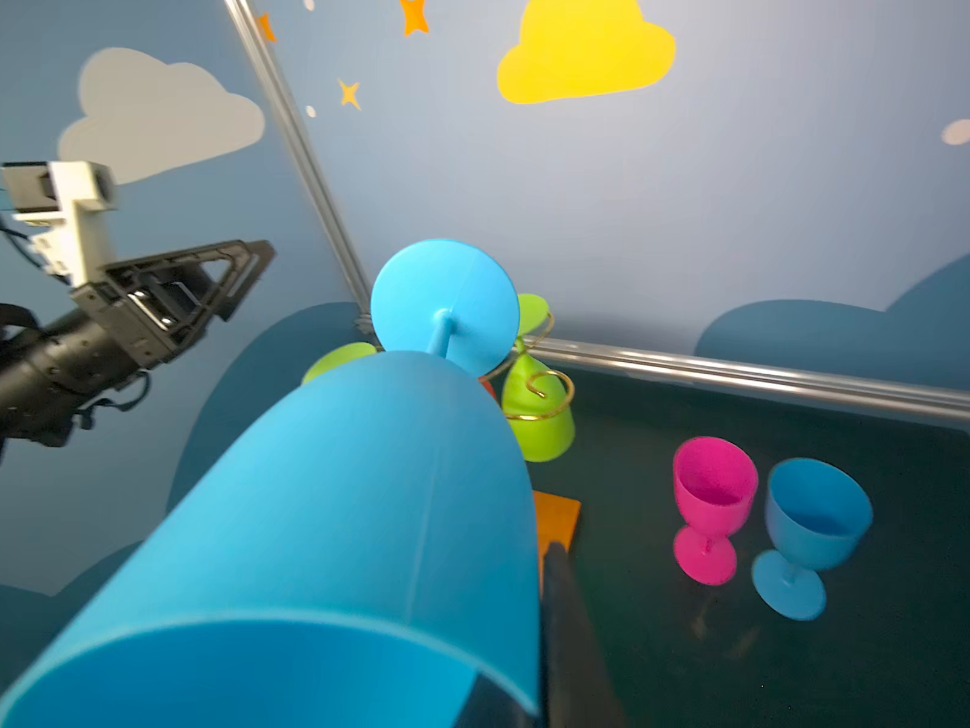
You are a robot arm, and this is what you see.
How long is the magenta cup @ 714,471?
Somewhere around 18.4 centimetres.
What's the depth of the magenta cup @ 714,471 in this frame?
I'd estimate 49.2 centimetres.
